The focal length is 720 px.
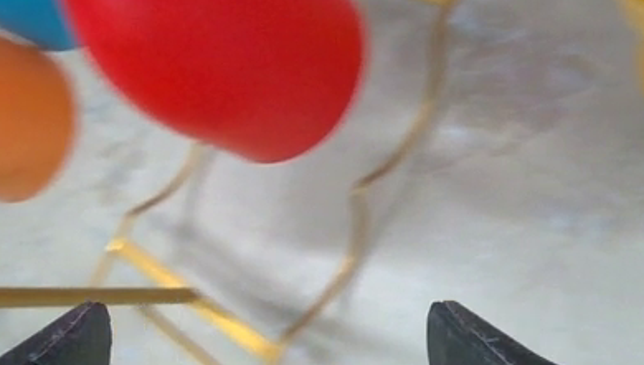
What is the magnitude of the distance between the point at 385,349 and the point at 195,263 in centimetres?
15.9

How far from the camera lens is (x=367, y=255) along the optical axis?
0.46 meters

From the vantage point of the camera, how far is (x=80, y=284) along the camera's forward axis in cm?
57.2

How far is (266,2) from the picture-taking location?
0.24 metres

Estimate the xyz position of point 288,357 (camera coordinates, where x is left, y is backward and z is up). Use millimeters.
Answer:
(24, -476, -118)

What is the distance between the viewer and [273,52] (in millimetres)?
244

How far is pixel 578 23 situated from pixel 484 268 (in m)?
0.15

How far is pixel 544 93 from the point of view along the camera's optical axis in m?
0.42

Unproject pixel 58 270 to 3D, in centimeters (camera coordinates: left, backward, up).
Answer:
(22.2, -58.5, -7.3)

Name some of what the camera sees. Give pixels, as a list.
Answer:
- red glass (198, 23)

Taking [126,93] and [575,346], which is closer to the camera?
[126,93]

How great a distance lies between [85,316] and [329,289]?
1.137 ft

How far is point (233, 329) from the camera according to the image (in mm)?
446

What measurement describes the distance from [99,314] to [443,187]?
329mm

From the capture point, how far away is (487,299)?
422 mm

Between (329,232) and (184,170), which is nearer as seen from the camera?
(329,232)

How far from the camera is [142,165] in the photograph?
557 millimetres

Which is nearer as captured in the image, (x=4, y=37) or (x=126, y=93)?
(x=126, y=93)
